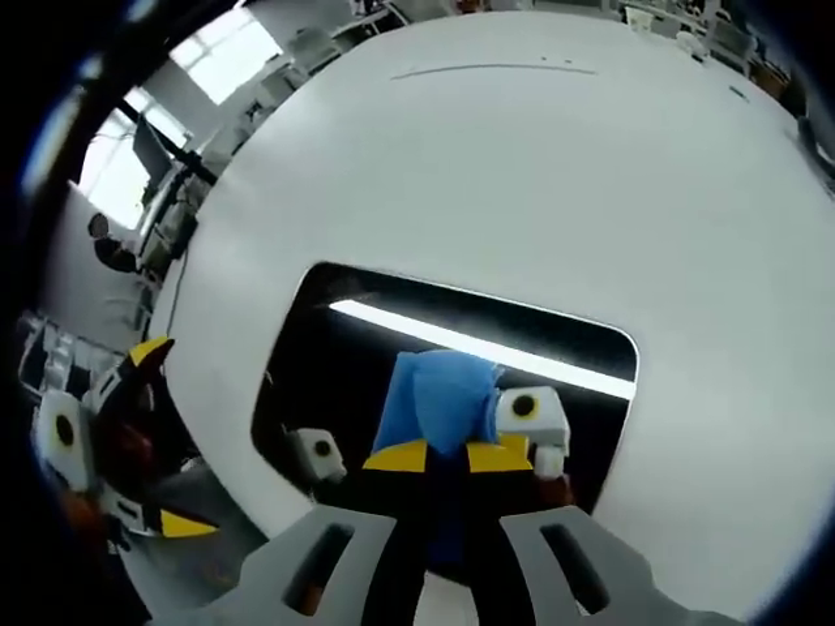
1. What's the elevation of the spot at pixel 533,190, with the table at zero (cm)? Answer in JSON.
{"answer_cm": 0.0}
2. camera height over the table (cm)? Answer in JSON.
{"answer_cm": 14.4}
